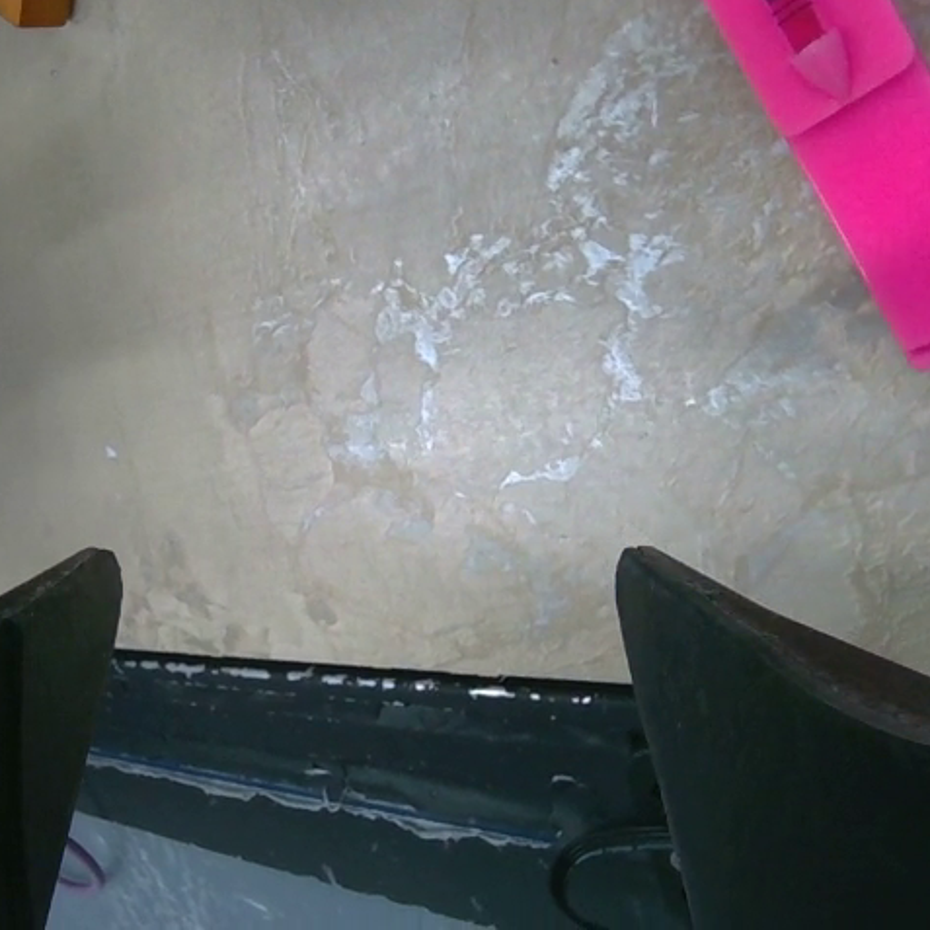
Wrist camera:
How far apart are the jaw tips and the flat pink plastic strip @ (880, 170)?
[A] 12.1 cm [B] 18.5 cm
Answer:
A
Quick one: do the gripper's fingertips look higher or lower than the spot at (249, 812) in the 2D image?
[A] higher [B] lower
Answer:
A
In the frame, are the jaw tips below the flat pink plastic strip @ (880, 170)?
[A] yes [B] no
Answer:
A
